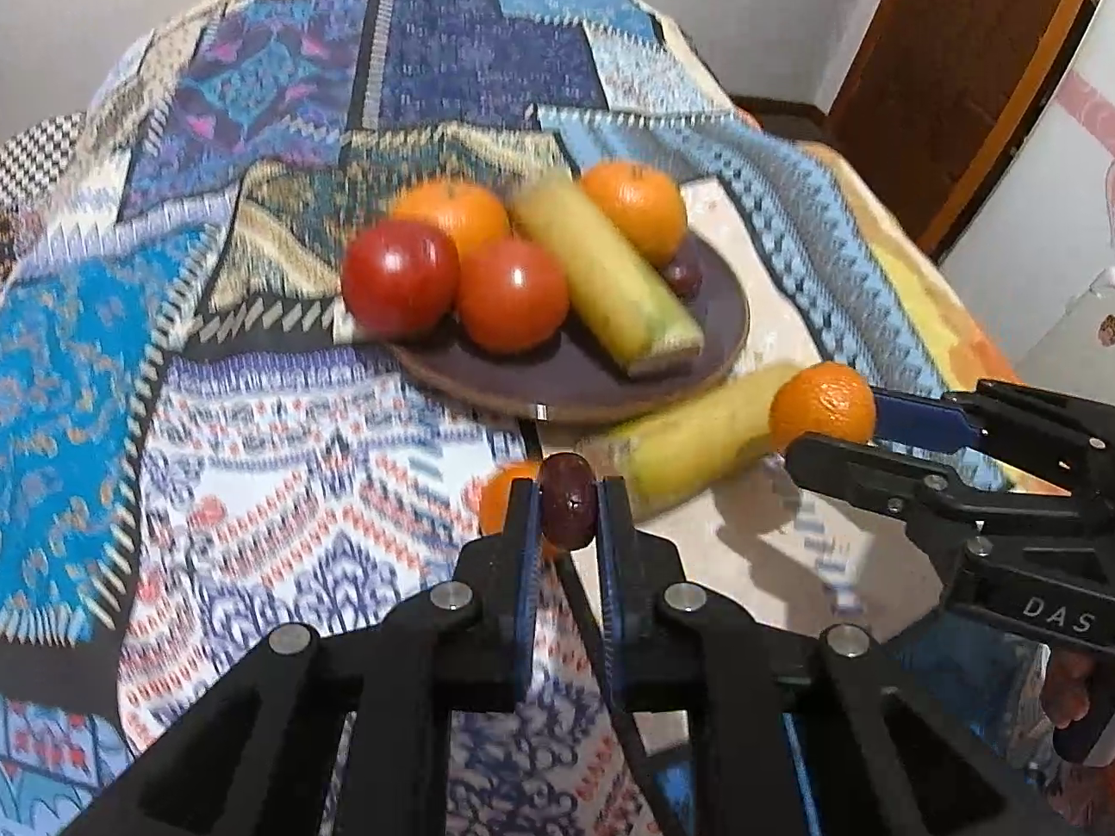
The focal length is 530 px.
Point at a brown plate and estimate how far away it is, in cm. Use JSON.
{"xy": [568, 377], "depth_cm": 22.9}
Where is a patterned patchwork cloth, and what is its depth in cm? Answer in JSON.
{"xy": [156, 448], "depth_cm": 16.6}
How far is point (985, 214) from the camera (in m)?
0.99
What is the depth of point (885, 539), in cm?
20.1
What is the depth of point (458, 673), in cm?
6.5
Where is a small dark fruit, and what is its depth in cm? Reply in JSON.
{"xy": [568, 479], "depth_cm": 12.4}
